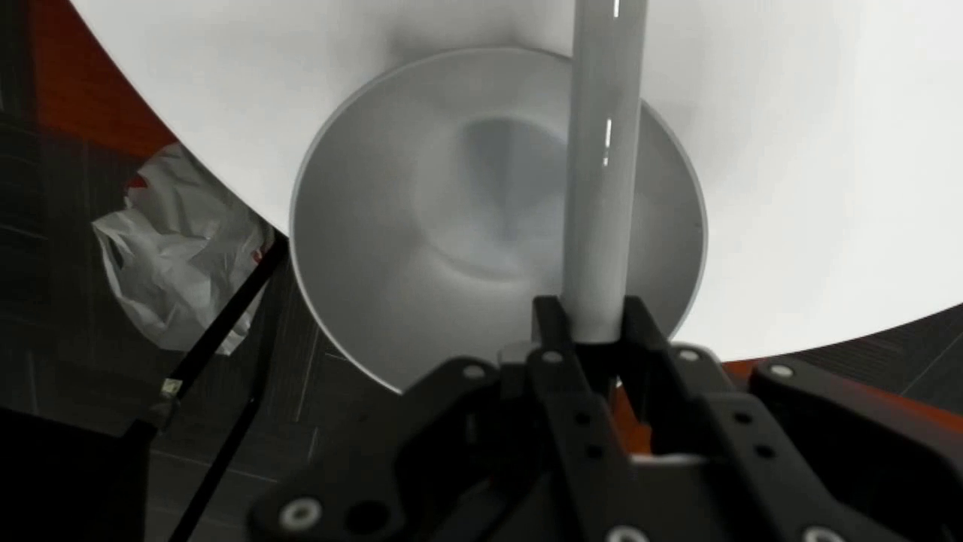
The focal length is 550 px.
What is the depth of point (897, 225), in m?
0.291
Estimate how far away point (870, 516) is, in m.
0.102
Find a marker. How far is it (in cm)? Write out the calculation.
Location: (605, 170)
Edges: (568, 169), (634, 173)
Size in pixels = sqrt((634 - 568)^2 + (173 - 169)^2) = 66 px
Physical size ≈ 1.8 cm
Distance from the camera = focal length * physical size / size in pixels = 550 * 1.8 / 66 = 15.0 cm
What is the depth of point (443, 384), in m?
0.115
